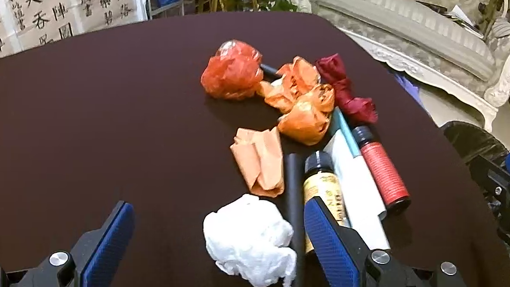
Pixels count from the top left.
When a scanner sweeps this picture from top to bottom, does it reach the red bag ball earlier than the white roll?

yes

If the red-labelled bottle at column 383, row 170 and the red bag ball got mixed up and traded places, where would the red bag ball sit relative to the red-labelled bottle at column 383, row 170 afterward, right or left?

right

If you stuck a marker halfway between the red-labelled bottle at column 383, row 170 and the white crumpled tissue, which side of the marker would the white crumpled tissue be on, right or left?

left

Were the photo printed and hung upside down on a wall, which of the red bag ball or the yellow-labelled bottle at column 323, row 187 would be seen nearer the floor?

the red bag ball

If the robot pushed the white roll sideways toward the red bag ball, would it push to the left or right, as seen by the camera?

left

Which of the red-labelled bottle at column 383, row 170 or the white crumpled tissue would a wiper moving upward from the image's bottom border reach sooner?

the white crumpled tissue

